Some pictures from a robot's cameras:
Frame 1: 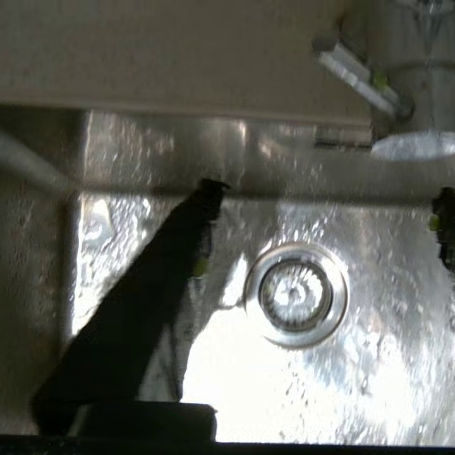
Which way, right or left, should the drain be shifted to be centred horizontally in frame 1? Left.
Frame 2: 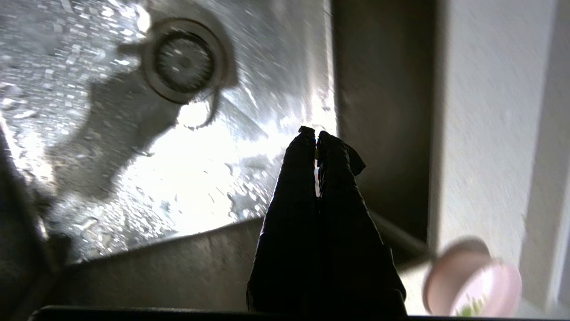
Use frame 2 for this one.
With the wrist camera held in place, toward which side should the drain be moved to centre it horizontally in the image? Right.
